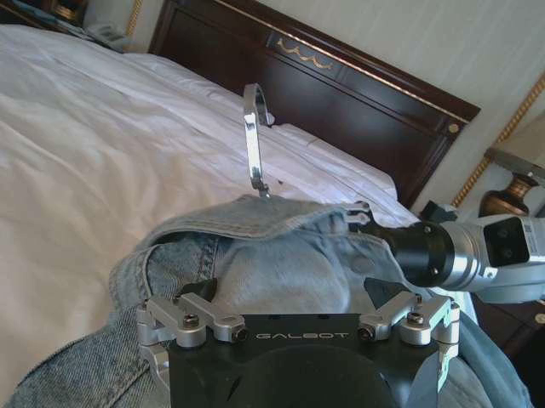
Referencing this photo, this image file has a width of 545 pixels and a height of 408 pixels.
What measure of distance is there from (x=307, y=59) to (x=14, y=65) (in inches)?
57.36

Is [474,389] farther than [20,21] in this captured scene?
No

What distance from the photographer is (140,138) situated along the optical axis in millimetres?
769

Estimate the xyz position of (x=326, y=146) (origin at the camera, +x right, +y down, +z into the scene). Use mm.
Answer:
(270, -314, 1717)

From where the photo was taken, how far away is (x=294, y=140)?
143.9cm

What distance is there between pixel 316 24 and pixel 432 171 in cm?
106.3

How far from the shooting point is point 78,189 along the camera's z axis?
0.462 m

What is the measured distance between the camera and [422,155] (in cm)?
186.7

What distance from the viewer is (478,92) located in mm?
1753

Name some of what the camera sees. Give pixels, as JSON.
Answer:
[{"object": "denim", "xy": [281, 264]}]

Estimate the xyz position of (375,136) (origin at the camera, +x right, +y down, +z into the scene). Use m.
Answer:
(0.581, -0.410, 1.921)

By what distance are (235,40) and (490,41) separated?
1.374 m

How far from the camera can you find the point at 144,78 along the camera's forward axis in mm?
1199

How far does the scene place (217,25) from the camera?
79.44 inches

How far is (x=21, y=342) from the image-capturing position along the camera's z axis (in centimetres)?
25.4

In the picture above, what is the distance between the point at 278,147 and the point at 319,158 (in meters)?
0.225

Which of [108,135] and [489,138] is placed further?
[489,138]

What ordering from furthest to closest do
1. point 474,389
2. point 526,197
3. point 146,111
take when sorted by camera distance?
point 526,197
point 146,111
point 474,389
